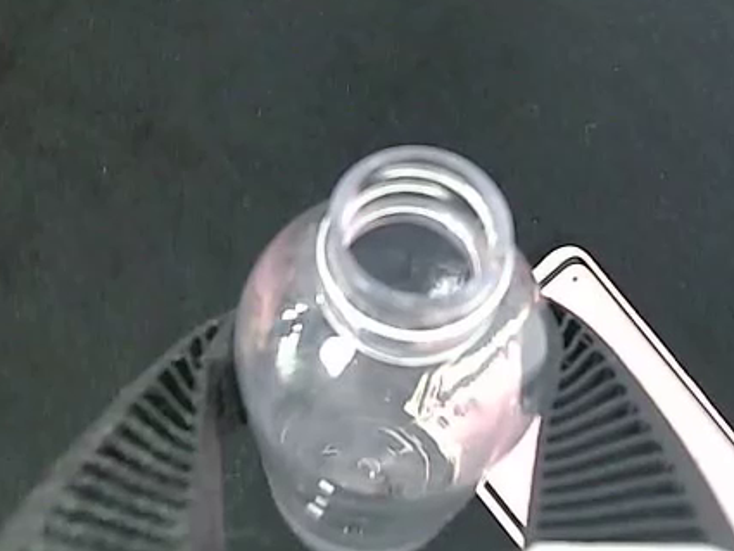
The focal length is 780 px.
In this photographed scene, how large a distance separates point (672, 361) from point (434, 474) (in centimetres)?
16.9

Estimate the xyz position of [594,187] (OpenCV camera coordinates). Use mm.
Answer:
(77, -30, 263)

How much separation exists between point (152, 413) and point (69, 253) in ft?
0.460

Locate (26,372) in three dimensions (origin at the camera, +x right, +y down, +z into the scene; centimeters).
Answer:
(-9.7, 2.7, 22.9)

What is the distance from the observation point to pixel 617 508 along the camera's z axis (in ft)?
0.306

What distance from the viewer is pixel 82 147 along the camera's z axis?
0.238 meters

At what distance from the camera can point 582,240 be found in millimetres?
260

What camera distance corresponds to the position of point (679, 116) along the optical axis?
0.892 feet

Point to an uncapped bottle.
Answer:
(394,375)

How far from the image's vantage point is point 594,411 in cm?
10.8

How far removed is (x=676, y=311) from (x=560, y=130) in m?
0.072

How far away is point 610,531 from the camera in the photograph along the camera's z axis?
0.298 feet

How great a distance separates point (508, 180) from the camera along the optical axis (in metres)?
0.258

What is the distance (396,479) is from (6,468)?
0.156 meters

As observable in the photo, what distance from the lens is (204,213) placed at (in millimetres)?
241
